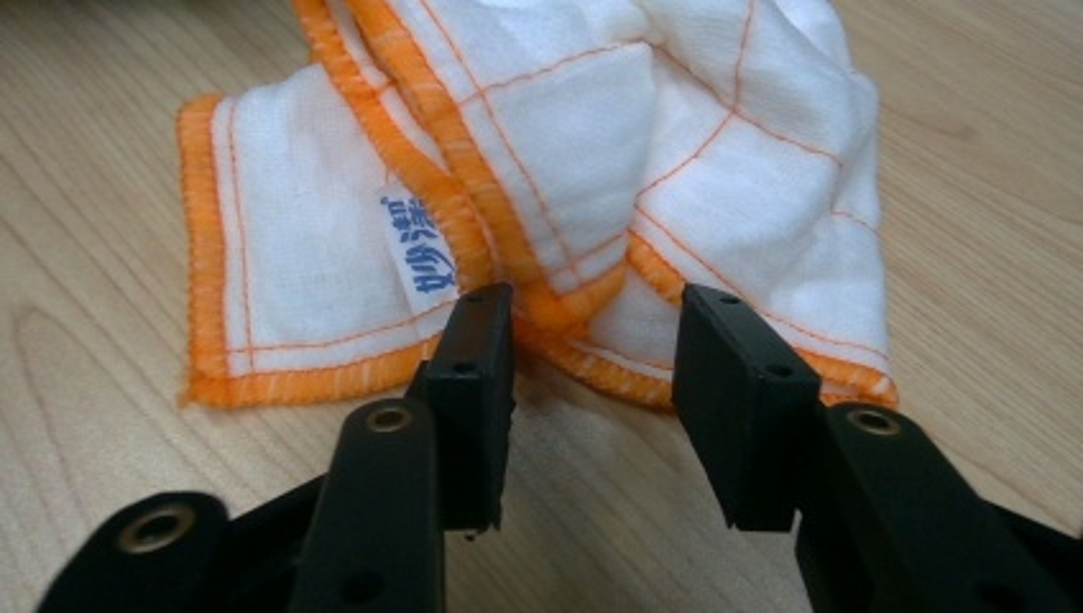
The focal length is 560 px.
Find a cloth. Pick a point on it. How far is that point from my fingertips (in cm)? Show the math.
Where the fingertips would meet: pixel (584, 348), depth: about 11.2 cm
Cloth: pixel (598, 151), depth: about 11.6 cm
Ahead = object depth - fingertip depth = 11.6 - 11.2 = 0.4 cm
Right of the fingertips: about 0.3 cm
Down from the fingertips: about -4.1 cm
Straight-line distance = sqrt(ahead^2 + right^2 + down^2) = sqrt(0.4^2 + 0.3^2 + (-4.1)^2) = 4.1 cm
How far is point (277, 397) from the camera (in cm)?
11.0
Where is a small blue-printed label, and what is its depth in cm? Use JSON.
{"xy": [415, 238], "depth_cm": 11.9}
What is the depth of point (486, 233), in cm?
10.7
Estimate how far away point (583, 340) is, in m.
0.12
